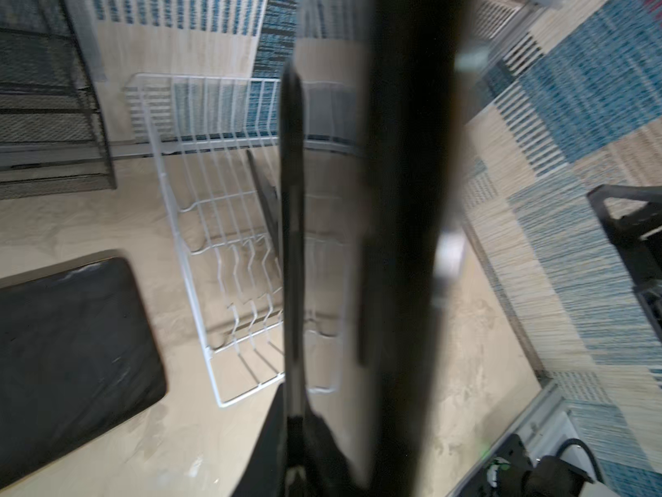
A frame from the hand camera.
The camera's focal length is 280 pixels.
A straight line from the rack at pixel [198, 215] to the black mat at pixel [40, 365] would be twenty-seven centimetres long.
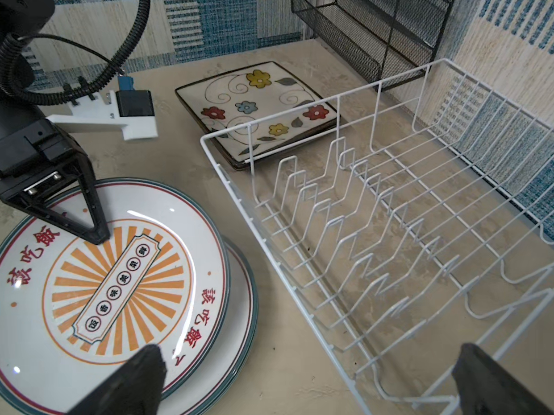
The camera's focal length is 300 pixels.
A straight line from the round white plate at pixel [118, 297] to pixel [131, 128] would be fifteen centimetres long.
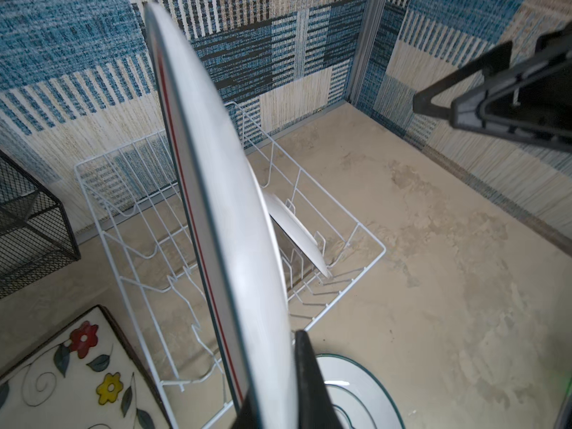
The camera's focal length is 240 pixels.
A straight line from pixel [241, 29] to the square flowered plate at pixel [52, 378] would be sixty-one centimetres long.
